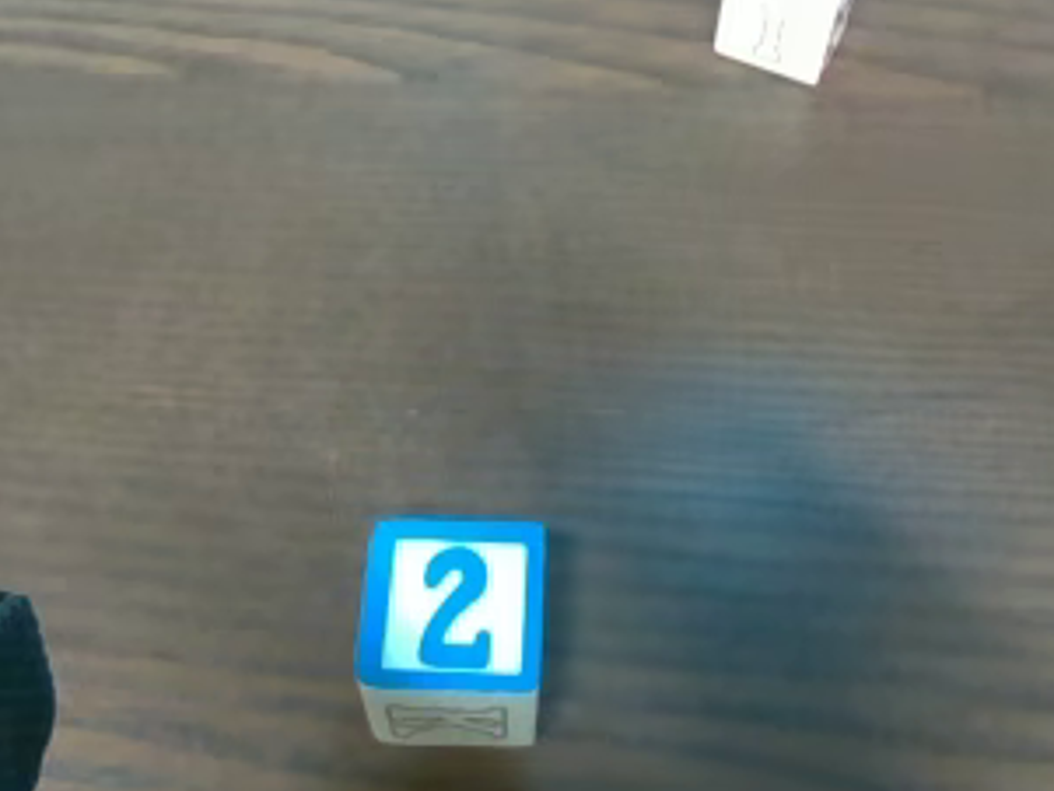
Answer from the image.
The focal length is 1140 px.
Query: What width must the gripper clear to close on the block at [453, 568]? Give it in m. Format: JSON
Result: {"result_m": 0.029}
Query: Let me know the depth of the block at [453, 568]. Give it in m. Format: JSON
Result: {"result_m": 0.190}
